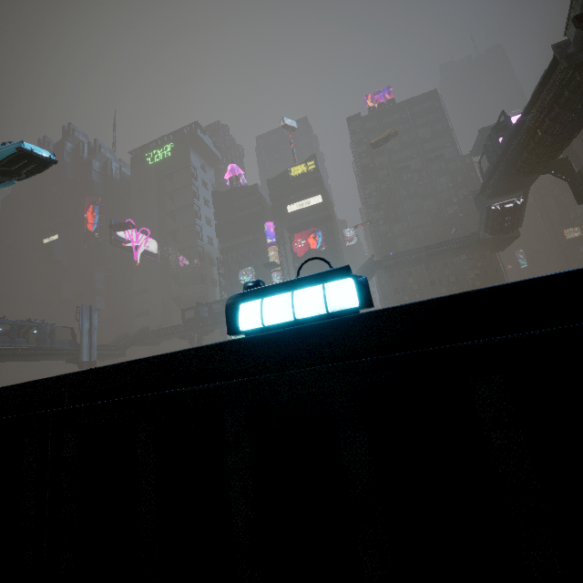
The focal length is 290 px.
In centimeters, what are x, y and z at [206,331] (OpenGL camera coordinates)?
(-1608, -748, -5503)

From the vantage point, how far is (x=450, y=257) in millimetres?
45031

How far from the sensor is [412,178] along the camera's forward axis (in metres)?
54.4

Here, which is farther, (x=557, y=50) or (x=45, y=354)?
(x=45, y=354)

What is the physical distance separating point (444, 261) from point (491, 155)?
2393 centimetres

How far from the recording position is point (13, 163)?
44.0ft

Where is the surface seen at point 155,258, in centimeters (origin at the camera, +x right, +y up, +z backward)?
(-3536, 863, -7569)

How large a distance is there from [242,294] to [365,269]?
44261mm

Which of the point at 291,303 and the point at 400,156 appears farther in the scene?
the point at 400,156

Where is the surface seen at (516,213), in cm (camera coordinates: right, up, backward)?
(2686, 932, -3488)

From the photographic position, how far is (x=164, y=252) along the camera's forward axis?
76938mm

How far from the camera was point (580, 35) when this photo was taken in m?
17.3

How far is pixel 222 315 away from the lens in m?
51.1

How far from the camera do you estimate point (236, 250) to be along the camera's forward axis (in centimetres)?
6619

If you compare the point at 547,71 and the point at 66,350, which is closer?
the point at 547,71

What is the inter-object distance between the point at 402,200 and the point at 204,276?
49094mm

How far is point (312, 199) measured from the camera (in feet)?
199

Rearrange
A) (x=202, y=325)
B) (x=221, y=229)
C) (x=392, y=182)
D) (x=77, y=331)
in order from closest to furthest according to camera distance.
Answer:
(x=202, y=325) < (x=392, y=182) < (x=221, y=229) < (x=77, y=331)

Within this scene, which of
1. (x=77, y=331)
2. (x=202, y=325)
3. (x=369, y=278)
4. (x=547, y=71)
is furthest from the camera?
(x=77, y=331)

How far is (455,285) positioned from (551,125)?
1232 inches

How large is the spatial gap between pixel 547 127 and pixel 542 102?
84.1 inches

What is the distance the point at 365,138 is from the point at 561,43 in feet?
142

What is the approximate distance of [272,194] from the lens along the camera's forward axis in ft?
211
